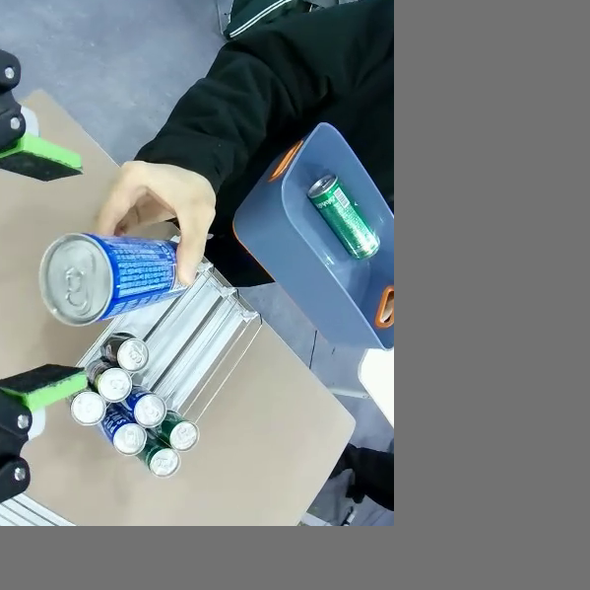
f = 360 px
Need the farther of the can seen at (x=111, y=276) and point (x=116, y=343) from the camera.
point (x=116, y=343)
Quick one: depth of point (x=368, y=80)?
about 16.5 in
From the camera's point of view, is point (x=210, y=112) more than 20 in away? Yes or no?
no
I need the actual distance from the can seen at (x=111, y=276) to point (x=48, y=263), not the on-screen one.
about 1.9 in
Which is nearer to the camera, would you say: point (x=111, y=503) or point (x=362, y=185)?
point (x=362, y=185)
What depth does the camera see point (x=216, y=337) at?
about 28.2 in
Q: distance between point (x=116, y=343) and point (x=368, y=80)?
about 21.3 in
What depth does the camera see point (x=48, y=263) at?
about 8.6 in
